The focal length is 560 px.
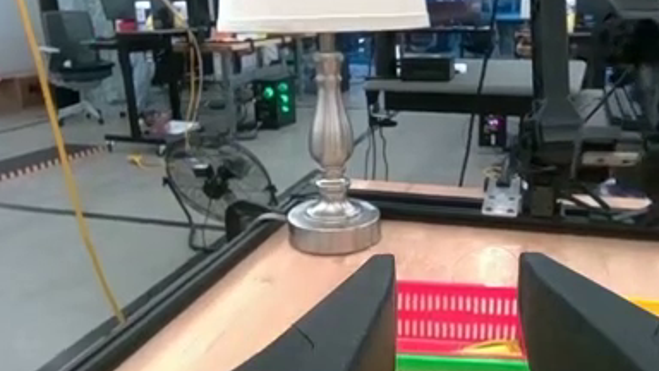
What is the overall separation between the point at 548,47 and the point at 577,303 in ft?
2.179

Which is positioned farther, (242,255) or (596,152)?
(242,255)

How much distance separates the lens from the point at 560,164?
2.291 ft

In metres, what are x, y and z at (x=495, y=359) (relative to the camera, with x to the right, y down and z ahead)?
(0.120, 0.125, 0.390)

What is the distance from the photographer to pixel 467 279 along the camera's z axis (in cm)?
62.5

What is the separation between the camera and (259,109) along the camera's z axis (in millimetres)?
4387

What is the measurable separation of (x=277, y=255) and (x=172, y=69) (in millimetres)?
3615

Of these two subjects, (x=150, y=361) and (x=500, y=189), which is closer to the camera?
(x=150, y=361)

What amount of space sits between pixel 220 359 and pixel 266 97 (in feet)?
13.056

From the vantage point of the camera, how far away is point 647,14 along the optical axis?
466 millimetres

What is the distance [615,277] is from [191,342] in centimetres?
45.9

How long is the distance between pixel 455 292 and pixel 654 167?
203mm

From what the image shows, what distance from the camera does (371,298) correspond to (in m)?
0.085

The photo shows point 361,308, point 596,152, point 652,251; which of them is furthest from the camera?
point 652,251

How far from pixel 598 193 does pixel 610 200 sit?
2.2 centimetres

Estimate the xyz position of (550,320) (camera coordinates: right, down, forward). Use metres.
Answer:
(0.035, 0.021, 0.084)

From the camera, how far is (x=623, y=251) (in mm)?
661

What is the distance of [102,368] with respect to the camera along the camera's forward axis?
496mm

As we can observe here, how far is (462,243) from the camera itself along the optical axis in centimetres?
71.8

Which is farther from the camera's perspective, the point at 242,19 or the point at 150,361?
the point at 242,19

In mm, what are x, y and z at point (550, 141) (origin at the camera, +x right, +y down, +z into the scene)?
(277, -55, 667)

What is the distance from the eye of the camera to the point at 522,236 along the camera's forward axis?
0.724m

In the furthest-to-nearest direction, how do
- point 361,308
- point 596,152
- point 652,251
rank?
1. point 652,251
2. point 596,152
3. point 361,308
